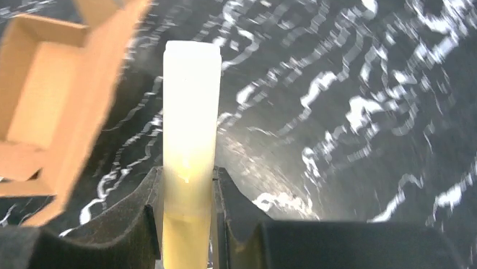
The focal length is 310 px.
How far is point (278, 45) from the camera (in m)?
0.377
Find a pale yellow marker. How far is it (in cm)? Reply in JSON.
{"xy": [191, 58], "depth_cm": 12.1}
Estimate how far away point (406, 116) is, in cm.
34.4
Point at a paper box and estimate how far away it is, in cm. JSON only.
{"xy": [47, 97], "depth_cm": 39.8}
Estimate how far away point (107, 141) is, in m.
0.379
